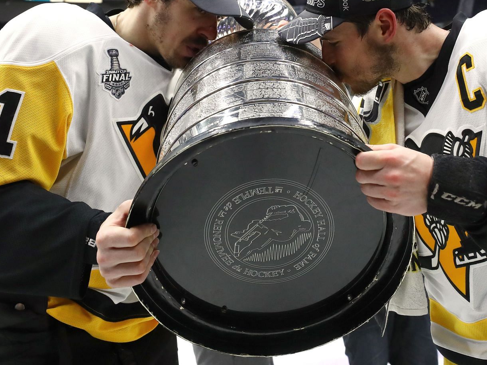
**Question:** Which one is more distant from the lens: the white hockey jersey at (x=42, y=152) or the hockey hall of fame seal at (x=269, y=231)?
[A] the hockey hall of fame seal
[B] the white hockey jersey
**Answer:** B

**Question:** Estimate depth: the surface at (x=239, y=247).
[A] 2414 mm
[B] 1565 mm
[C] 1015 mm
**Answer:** C

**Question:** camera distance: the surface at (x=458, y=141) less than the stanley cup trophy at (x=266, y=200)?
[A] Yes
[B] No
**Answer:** B

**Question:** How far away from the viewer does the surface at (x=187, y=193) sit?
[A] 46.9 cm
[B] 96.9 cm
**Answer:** B

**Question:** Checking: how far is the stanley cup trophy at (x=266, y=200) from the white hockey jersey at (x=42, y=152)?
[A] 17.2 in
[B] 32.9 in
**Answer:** A

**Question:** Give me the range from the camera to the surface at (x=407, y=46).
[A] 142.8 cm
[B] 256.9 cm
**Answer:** A

